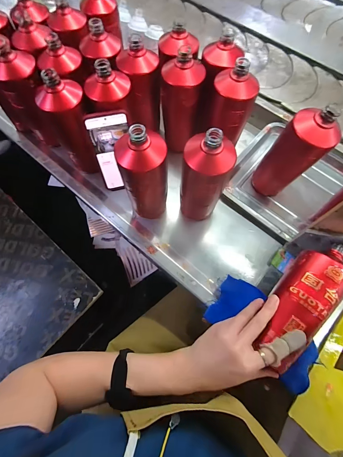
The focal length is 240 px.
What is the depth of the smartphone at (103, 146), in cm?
48.3
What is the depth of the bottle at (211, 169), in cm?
43.4
